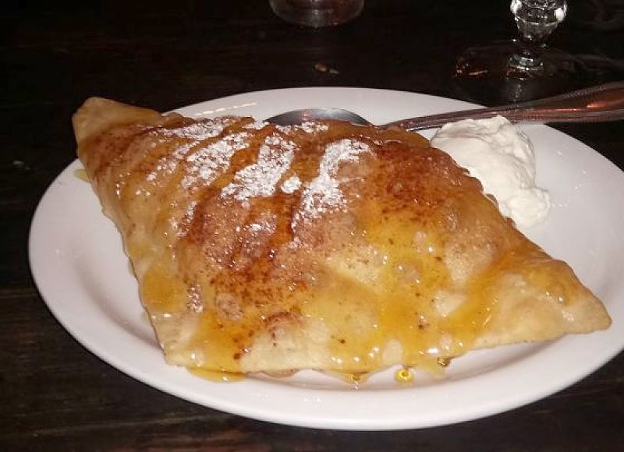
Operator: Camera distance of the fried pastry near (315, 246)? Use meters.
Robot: 0.453 m.
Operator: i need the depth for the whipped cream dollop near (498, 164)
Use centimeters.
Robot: 52.3 cm.
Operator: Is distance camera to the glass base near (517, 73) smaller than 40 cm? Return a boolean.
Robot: False
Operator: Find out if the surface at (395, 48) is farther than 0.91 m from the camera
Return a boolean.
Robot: False
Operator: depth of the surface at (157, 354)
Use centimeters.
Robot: 43.1 cm.
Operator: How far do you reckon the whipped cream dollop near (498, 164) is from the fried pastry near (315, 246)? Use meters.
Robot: 0.112 m.
